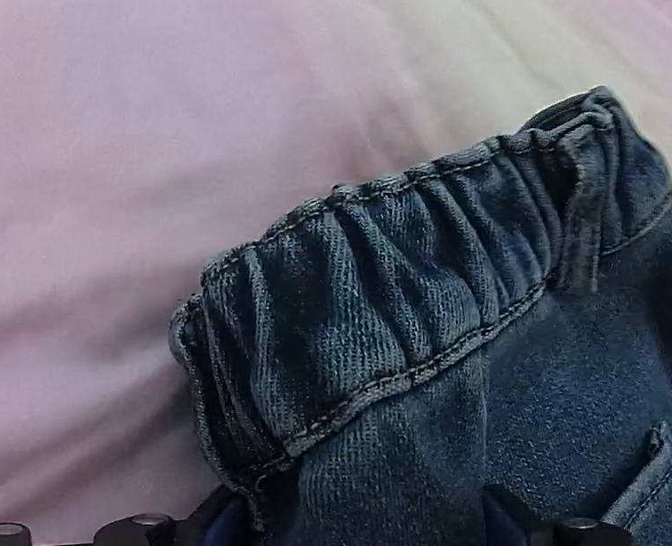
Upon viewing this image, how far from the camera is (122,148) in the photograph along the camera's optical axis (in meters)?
0.18

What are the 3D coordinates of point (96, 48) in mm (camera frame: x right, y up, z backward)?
(-75, 71, -192)

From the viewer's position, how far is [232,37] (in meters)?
0.23

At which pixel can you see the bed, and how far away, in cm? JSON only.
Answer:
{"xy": [100, 50], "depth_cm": 19.2}

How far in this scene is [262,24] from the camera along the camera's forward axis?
235 mm

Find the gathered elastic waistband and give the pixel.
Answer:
[410,271]

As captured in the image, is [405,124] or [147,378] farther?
[405,124]

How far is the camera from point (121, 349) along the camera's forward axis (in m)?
0.16

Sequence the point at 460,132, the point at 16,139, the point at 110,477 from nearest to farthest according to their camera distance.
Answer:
1. the point at 110,477
2. the point at 16,139
3. the point at 460,132

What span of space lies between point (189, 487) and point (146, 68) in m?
0.13

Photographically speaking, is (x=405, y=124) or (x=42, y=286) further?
(x=405, y=124)

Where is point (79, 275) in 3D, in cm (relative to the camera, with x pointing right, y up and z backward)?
(-6.5, 0.0, -16.1)

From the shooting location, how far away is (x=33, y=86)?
6.88 inches

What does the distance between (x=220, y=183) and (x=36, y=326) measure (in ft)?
0.23

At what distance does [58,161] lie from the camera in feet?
0.56

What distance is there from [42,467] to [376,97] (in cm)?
17.6

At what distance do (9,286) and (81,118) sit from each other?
57 mm

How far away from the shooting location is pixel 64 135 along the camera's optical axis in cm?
17.4

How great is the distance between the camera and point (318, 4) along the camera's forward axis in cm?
25.6
